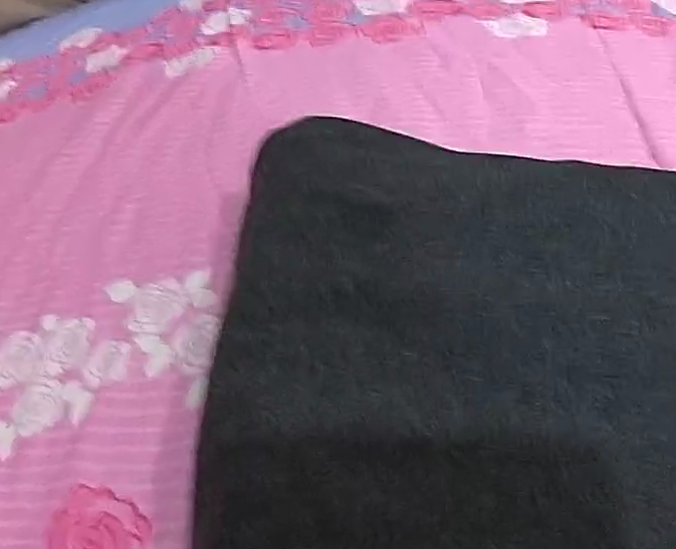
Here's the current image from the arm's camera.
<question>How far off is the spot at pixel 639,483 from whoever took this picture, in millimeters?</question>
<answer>Roughly 126 millimeters.</answer>
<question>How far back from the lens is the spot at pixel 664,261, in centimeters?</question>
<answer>It's about 16.9 centimeters away.</answer>
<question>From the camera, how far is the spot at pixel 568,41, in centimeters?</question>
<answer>Close to 32.7 centimeters.</answer>
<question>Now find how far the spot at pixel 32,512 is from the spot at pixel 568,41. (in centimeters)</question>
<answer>About 35.3 centimeters, straight-line.</answer>
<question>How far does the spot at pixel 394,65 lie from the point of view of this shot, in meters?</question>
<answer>It's about 0.328 meters away.</answer>
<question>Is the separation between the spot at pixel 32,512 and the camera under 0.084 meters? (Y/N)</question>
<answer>N.</answer>
